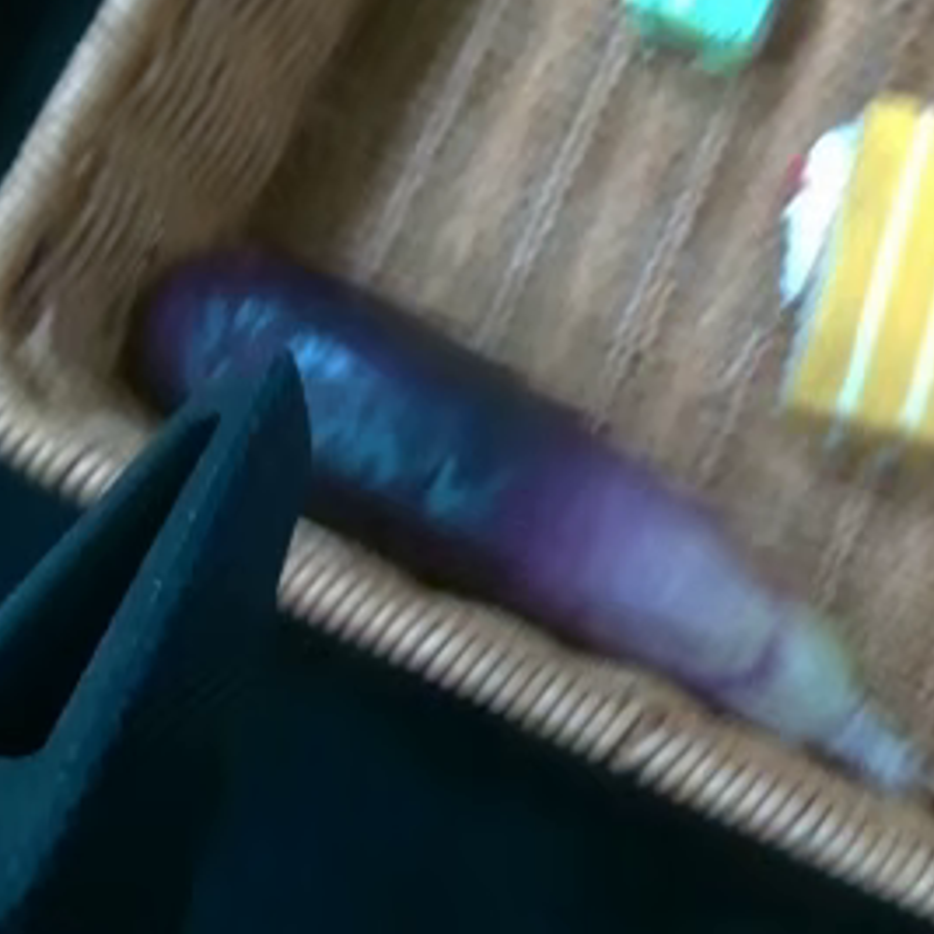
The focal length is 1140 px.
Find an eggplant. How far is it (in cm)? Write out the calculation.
Location: (519, 536)
Endpoints: (148, 297), (867, 696)
Size in the image = sqrt((867 - 148)**2 + (696 - 297)**2) = 822 px
Physical size ~ 15.3 cm
Depth = focal length * physical size / size in the image = 1140 * 15.3 / 822 = 21.2 cm
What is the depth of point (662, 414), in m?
0.245
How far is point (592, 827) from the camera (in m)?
0.238
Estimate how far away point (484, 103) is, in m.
0.256
